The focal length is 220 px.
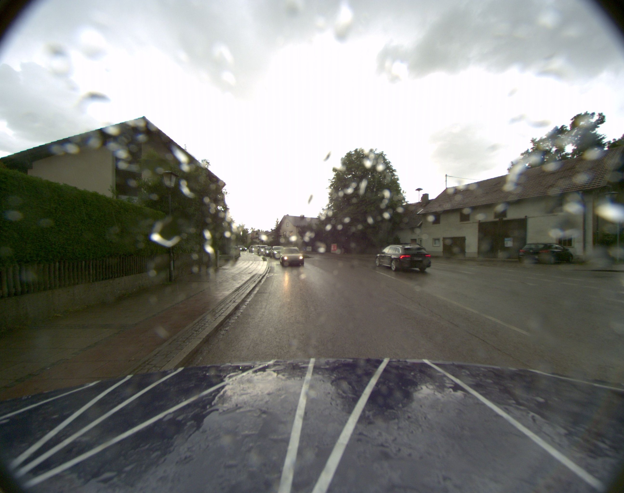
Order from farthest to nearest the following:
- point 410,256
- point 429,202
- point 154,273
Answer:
point 429,202 > point 410,256 > point 154,273

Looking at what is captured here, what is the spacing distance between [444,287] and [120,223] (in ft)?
34.7

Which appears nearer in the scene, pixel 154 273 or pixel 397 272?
pixel 154 273

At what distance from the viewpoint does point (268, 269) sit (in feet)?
51.5

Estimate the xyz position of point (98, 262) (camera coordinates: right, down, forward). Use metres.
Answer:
(-5.22, 0.33, 5.32)

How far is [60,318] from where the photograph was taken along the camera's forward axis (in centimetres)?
440

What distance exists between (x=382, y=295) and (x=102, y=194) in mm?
22981

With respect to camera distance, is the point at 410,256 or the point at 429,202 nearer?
the point at 410,256

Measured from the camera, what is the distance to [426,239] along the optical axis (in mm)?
27038

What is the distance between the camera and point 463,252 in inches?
922

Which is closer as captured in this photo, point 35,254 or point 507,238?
point 35,254

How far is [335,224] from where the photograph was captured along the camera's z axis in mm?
30989

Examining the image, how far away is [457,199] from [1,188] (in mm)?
31223

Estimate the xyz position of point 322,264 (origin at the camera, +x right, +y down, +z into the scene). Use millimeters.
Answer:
(817, 1323, 18445)

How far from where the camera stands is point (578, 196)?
1629 cm

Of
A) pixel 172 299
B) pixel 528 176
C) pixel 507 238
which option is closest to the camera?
pixel 172 299

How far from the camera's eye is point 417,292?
7422 millimetres

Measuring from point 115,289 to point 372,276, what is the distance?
9909 mm

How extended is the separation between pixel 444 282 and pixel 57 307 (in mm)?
11832

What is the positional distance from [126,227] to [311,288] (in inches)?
241

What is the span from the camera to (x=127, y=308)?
5.47 meters

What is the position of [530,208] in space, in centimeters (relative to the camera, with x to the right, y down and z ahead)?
(1851, -345, 1865)

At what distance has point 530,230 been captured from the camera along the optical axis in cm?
1863
